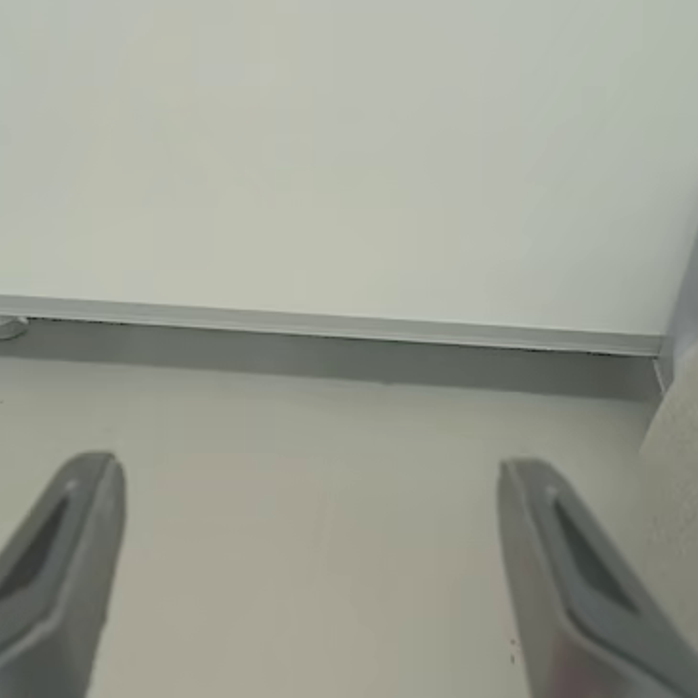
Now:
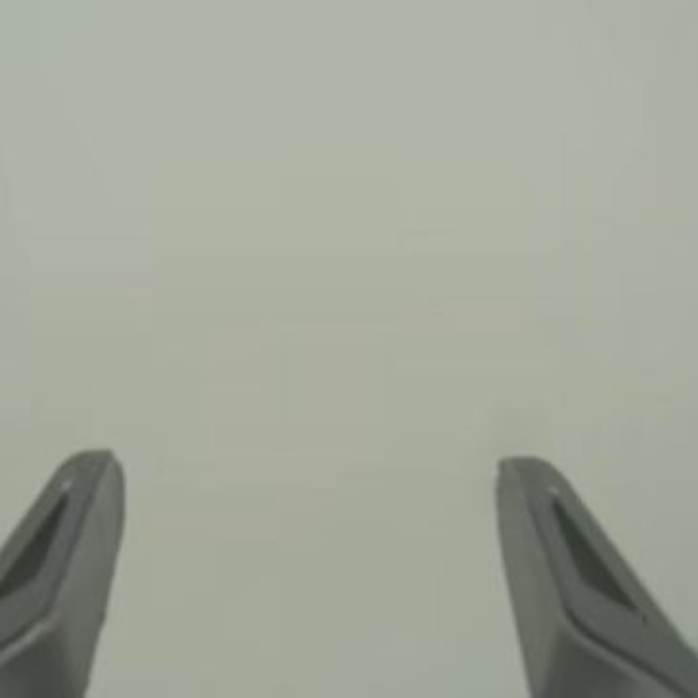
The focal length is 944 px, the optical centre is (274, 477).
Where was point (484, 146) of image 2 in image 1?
out of view
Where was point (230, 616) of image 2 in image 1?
[239, 162]
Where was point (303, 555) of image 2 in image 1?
[311, 93]
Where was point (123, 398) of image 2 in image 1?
out of view
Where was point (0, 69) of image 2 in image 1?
out of view
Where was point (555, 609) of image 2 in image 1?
on the gripper
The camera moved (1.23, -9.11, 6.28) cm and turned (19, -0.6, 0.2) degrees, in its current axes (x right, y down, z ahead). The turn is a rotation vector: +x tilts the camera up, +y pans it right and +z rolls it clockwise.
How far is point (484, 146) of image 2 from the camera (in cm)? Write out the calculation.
Same point in image 1: out of view, so can't triangulate
Depth ≈ 50.7 cm
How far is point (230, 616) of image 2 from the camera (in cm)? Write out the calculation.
Same point in image 1: (239, 162)
Lens distortion: small
Corrected for the turn = (239, 162) rotated by (-19, 0.6, -0.2) degrees = (250, 486)
Disparity in y = 486 - 616 = -130 px
Pixels from centre = 486 - 477 = 9 px
Depth = (focal length * move down - pixels from centre * move ahead) / disparity = (944 * (-9.11) - 9 * 6.28) / (-130) = (-8599.84 - 56.52) / (-130) = -8656.36 / (-130) = 66.6 cm
